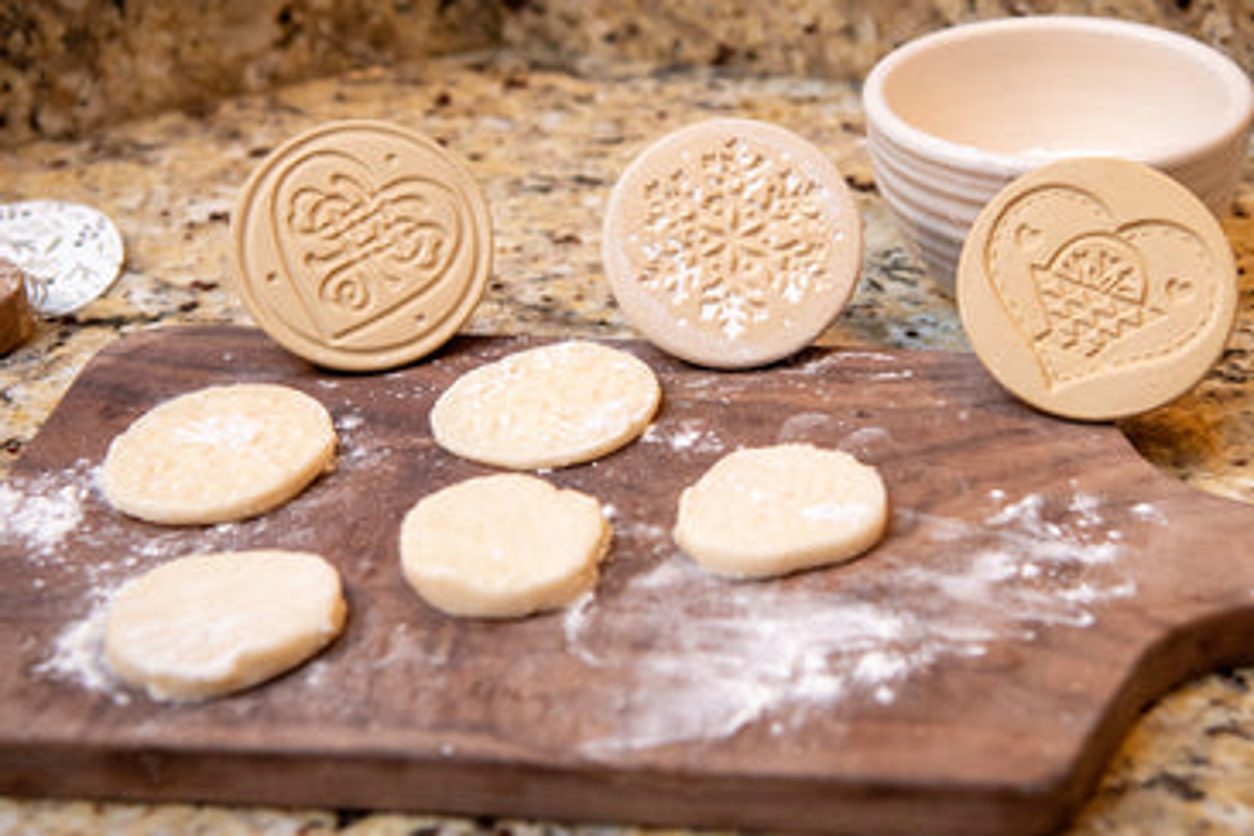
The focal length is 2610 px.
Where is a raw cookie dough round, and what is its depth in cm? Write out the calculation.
Location: (220, 621)
Edge pixels: (104, 649), (344, 597)
Apparent size = sqrt((344 - 104)^2 + (649 - 597)^2) = 246 px
Actual size ≈ 6.1 cm
Distance = focal length * actual size / apparent size = 2610 * 6.1 / 246 = 64.7 cm
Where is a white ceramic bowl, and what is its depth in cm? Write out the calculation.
Location: (1046, 114)
Edge pixels: (868, 138), (1248, 90)
Apparent size = sqrt((1248 - 868)^2 + (138 - 90)^2) = 383 px
Actual size ≈ 12.6 cm
Distance = focal length * actual size / apparent size = 2610 * 12.6 / 383 = 85.9 cm
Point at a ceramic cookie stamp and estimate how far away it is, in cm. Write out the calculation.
Location: (1098, 289)
Edge pixels: (961, 275), (1235, 299)
Apparent size = sqrt((1235 - 961)^2 + (299 - 275)^2) = 275 px
Actual size ≈ 7.8 cm
Distance = focal length * actual size / apparent size = 2610 * 7.8 / 275 = 74.0 cm
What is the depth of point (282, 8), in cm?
100.0
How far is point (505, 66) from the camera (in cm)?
103.6
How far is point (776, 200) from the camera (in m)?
0.786
